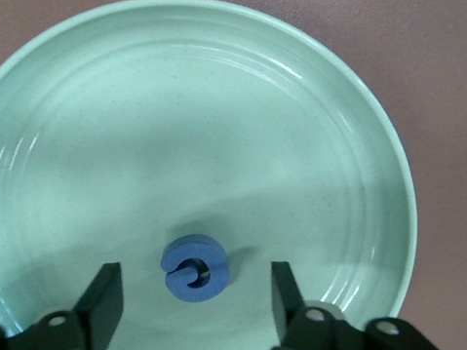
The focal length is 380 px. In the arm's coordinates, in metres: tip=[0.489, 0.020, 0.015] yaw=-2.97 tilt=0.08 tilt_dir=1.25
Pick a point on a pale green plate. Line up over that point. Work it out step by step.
Pale green plate: at (156, 120)
Going straight down, the gripper lands at: (197, 264)
Gap right in the picture ≈ -0.017 m
Gap up in the picture ≈ 0.067 m
Picture right, in the arm's axes = (cos(yaw), sin(yaw)) = (cos(-2.97), sin(-2.97)) = (-0.985, -0.171)
Picture up, in the arm's axes = (-sin(yaw), cos(yaw)) = (0.171, -0.985)
Move = gap right × picture right + gap up × picture up = -0.017 × (-0.985, -0.171) + 0.067 × (0.171, -0.985) = (0.028, -0.063) m
New position = tip + move = (0.489, 0.020) + (0.028, -0.063) = (0.517, -0.043) m
Length of the move = √(0.028² + (-0.063)²) = 0.069 m
Already lined up (within 0.02 m)? 0.069 ≥ 0.02, so no
